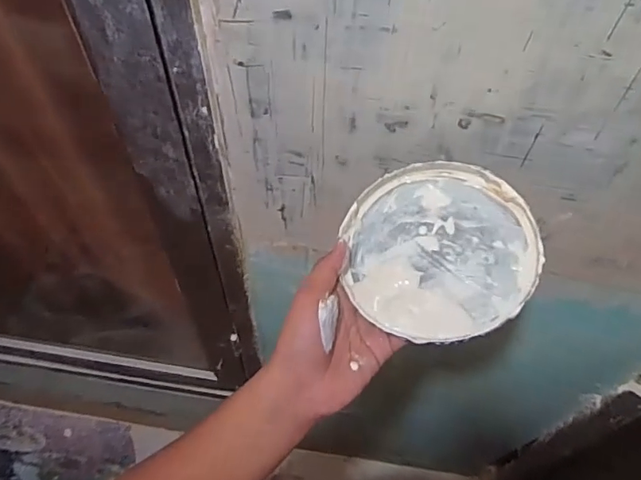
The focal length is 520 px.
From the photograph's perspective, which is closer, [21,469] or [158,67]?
[158,67]

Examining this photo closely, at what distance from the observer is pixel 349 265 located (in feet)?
1.398

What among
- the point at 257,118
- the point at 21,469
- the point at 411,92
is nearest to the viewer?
the point at 411,92

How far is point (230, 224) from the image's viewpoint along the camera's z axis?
616 millimetres

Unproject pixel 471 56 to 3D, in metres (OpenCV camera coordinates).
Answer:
(0.112, -0.136, 0.386)

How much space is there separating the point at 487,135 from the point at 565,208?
12.5 cm

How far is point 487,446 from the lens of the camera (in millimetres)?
1259

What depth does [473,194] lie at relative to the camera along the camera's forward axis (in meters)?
0.431

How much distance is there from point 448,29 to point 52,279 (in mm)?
1467

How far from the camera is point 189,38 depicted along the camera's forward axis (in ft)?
1.355

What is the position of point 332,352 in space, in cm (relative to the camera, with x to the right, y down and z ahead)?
(0.9, 8.4, 38.9)

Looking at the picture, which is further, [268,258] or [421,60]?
[268,258]

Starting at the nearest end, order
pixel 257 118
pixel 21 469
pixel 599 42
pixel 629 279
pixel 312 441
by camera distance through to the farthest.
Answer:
pixel 599 42 → pixel 257 118 → pixel 629 279 → pixel 312 441 → pixel 21 469

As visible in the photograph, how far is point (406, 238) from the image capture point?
1.398 ft

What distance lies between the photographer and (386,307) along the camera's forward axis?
40.3cm

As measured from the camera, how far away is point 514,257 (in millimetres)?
399

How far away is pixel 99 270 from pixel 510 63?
149.0cm

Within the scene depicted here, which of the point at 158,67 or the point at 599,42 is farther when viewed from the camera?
the point at 158,67

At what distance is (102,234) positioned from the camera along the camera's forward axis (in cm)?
154.0

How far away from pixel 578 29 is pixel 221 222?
0.416 metres

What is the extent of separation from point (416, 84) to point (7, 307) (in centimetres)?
142.8

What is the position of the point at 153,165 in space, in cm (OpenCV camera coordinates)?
(-18.1, -8.0, 56.2)

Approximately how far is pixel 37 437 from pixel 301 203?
1314 mm
